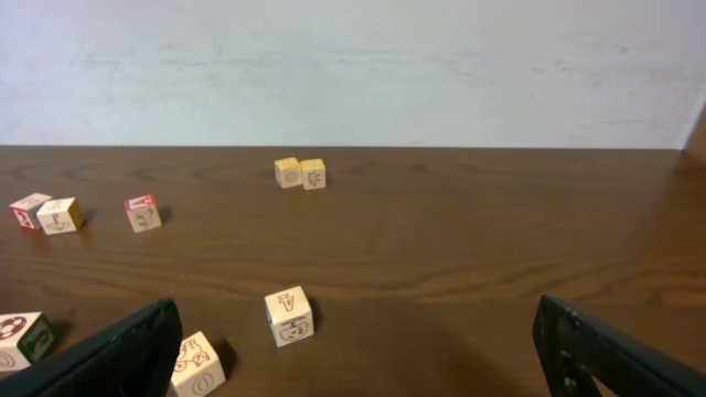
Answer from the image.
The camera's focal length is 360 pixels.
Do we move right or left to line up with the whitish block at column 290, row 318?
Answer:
Easy: left.
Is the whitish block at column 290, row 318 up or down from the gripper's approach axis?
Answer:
You'd move down.
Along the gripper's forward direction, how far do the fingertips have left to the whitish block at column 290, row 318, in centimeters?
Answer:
13.4cm more.
